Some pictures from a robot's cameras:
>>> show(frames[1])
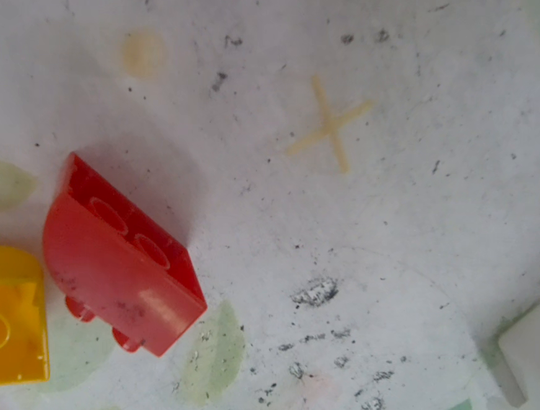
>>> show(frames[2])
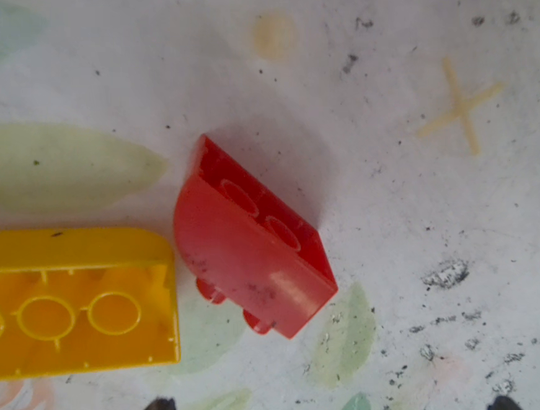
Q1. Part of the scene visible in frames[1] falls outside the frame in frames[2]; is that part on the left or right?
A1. Right

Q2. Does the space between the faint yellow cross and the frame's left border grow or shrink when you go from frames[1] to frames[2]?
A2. Grow

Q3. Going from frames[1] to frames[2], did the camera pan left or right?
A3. Left

